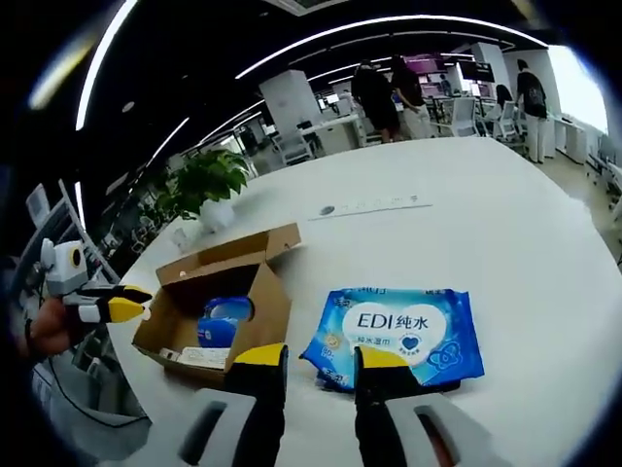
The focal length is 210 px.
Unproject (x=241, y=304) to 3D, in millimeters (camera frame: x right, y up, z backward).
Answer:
(-108, -74, -261)

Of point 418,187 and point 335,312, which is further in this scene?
point 418,187

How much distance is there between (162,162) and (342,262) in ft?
21.747

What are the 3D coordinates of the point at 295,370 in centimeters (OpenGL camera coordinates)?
(-3.1, -15.0, -22.5)

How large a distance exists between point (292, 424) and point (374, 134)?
3195mm

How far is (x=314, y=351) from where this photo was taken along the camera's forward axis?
18.9 centimetres

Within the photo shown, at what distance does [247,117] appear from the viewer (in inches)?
183.64

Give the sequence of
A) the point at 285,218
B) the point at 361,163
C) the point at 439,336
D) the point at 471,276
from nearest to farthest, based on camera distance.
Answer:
the point at 439,336 → the point at 471,276 → the point at 285,218 → the point at 361,163

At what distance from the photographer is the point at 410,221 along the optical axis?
0.367 m

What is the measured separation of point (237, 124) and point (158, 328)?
6.139m

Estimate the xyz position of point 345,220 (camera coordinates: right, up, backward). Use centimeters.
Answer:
(5.5, 6.5, -44.8)

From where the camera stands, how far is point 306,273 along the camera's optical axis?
1.173ft

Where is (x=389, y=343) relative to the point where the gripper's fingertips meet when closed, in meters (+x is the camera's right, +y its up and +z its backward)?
(0.056, -0.037, -0.051)

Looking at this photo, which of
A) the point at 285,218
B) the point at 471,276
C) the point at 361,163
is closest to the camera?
the point at 471,276

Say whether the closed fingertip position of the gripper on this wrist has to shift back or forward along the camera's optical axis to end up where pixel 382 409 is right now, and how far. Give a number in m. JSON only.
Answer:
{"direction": "back", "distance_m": 0.075}

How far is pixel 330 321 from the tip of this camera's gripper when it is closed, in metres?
0.097

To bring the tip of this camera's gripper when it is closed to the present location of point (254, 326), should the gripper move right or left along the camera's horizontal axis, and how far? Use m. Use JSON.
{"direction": "left", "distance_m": 0.085}

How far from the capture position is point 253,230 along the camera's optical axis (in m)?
0.586

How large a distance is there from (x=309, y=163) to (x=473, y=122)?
2254 mm

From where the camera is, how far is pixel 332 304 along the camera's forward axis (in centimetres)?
24.1

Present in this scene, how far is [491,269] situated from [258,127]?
6.162 metres

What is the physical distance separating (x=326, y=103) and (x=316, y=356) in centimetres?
616.2

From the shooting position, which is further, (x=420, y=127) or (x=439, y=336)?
(x=420, y=127)

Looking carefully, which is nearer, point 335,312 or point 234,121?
point 335,312

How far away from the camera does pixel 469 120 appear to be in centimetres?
156.6

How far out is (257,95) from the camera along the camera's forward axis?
4314mm

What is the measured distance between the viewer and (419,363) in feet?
0.499
